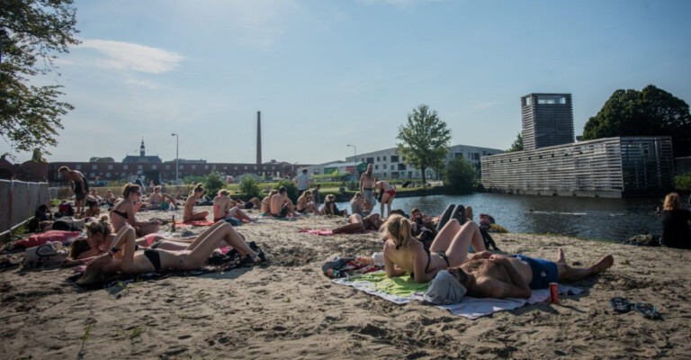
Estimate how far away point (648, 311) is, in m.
3.926
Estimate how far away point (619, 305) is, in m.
4.090
